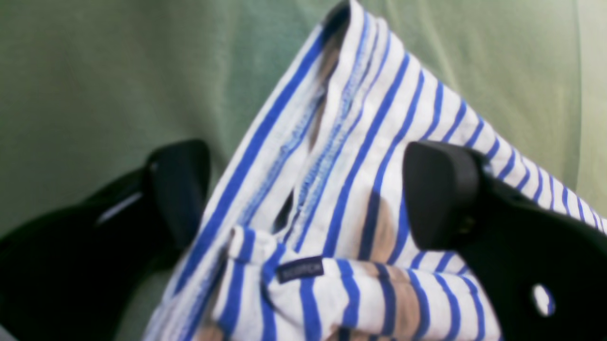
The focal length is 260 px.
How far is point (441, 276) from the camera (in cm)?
13.3
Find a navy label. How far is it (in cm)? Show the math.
Pixel: (299, 269)
Opposite edges: (276, 274), (322, 264)
Size in the image = sqrt((322 - 276)^2 + (274 - 264)^2) = 47 px
True size: about 1.9 cm
Distance from the camera = focal length * true size / size in the image = 260 * 1.9 / 47 = 10.5 cm
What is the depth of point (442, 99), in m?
0.138
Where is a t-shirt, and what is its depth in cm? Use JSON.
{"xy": [360, 156], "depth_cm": 12.6}
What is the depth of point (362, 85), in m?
0.116
